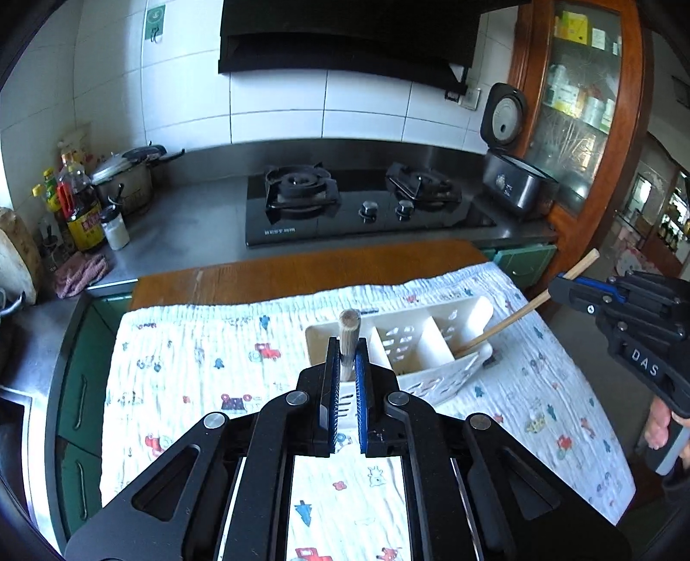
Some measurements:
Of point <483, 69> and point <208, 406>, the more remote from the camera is point <483, 69>.
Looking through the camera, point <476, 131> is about 99.5 cm away.
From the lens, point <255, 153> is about 81.1 cm away.
